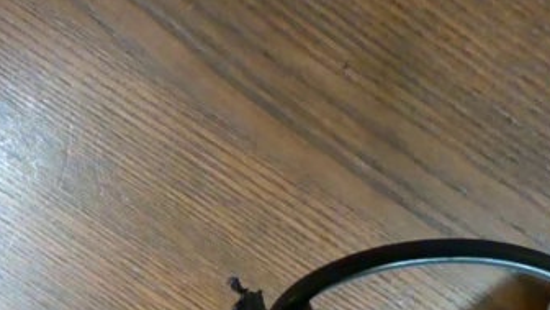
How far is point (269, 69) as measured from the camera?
137mm

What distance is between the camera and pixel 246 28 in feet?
0.443

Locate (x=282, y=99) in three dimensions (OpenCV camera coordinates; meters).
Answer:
(0.002, -0.015, 0.139)

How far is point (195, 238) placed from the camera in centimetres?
15.6

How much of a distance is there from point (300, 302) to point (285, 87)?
2.52 inches

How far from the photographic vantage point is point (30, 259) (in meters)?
0.170

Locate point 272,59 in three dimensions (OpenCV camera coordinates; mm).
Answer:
(-1, -24, 136)

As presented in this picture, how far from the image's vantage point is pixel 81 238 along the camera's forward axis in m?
0.164

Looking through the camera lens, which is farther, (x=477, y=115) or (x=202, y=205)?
(x=202, y=205)

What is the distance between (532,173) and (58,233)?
137 mm

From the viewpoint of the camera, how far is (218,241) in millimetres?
155

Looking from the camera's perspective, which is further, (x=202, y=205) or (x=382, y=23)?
(x=202, y=205)

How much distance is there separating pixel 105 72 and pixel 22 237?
0.202 feet

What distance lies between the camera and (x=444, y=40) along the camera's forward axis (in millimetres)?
127

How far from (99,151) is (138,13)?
42 millimetres

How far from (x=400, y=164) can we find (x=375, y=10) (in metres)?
0.040

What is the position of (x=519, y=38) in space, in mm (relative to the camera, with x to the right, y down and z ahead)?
(58, -28, 124)

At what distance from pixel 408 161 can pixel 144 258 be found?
0.083 metres

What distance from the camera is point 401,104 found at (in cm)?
13.3

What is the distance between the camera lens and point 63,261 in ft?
0.549
